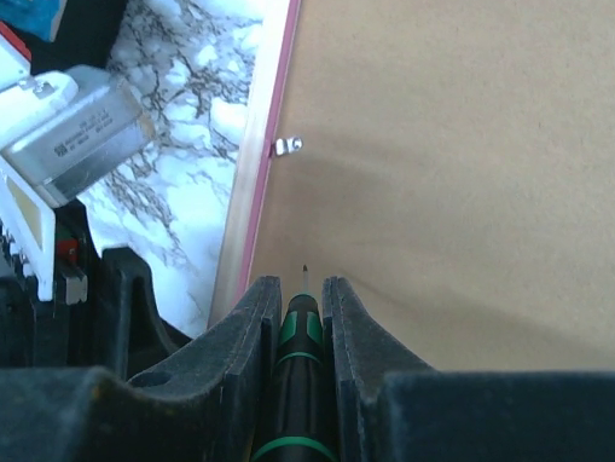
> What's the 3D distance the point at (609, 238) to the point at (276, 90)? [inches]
It's about 7.0in.
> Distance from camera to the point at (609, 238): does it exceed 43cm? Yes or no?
no
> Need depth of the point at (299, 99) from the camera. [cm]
It's 25.5cm away.
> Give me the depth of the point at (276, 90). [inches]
Close to 10.3in.
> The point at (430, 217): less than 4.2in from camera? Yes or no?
no
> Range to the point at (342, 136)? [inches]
9.5in, roughly.
